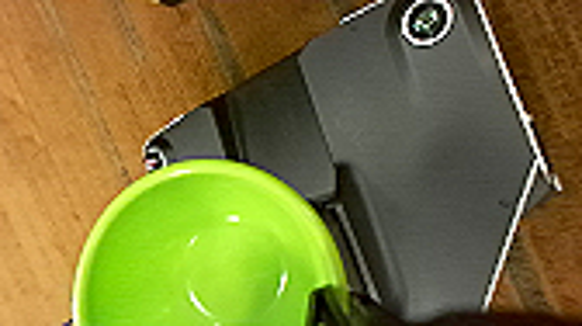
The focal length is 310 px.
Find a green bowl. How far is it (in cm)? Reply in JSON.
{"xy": [209, 247], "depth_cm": 16.7}
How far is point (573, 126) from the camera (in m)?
0.560
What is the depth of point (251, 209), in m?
0.158
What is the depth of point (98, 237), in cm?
14.9
